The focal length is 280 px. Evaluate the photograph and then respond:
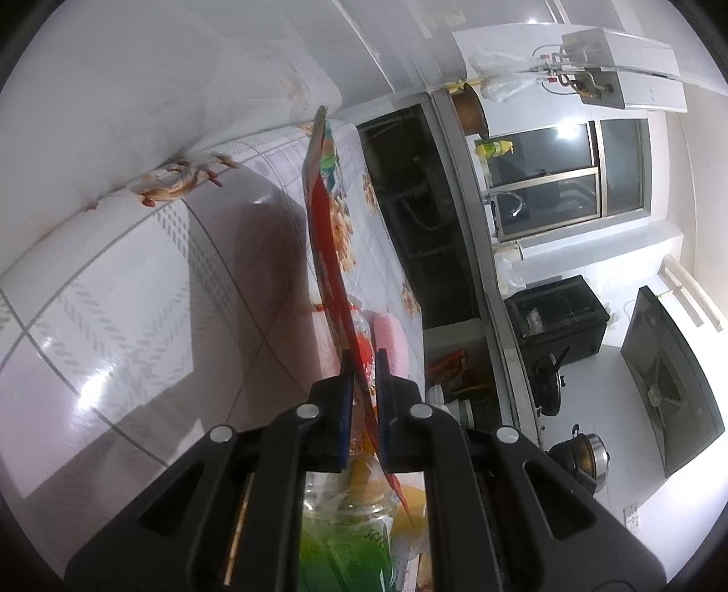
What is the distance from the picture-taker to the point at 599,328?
110.9cm

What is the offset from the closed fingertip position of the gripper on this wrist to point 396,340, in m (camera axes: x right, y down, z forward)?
(0.040, 0.031, 0.230)

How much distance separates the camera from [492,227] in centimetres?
167.6

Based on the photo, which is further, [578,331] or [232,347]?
[578,331]

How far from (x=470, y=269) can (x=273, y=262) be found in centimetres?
128.4

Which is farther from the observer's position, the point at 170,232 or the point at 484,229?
the point at 484,229

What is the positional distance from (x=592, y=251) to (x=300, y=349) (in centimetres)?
207.8

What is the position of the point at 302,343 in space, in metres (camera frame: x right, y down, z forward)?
(-0.049, 0.040, 0.207)

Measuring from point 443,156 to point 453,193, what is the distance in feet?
0.534

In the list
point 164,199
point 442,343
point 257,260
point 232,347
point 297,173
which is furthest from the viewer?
point 442,343

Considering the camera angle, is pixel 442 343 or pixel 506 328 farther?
pixel 442 343

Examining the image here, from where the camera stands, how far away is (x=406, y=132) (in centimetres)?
129.1

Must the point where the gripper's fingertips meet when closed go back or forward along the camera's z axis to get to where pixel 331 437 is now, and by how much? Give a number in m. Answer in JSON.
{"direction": "back", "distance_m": 0.059}

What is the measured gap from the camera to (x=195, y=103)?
11.9 cm

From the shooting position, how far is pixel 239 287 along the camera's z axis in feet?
0.486

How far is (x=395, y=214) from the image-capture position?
1.436 meters

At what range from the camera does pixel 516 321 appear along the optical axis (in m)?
1.408

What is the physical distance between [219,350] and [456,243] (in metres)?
1.389

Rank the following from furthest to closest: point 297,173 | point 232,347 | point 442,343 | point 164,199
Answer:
point 442,343 > point 297,173 > point 232,347 > point 164,199

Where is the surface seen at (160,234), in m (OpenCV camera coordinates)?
(-0.091, -0.025, 0.097)

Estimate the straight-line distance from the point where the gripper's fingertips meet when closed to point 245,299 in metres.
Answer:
0.079

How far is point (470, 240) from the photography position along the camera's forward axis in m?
1.150

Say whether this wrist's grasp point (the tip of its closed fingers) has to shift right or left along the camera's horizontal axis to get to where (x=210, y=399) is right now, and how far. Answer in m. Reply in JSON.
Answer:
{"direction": "left", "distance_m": 0.074}

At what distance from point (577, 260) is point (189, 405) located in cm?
205.2

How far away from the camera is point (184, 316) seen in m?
0.106

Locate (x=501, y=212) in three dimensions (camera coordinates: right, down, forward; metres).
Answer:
(0.926, -0.531, 1.703)

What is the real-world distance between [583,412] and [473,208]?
47.90 inches
